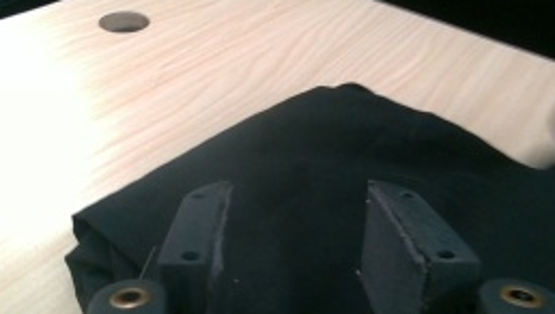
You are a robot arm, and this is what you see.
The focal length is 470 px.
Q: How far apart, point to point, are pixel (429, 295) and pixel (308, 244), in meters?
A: 0.16
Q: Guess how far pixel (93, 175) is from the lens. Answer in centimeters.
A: 30
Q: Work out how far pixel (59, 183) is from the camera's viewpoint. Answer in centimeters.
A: 29
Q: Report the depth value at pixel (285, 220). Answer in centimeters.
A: 24
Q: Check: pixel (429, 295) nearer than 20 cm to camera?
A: yes
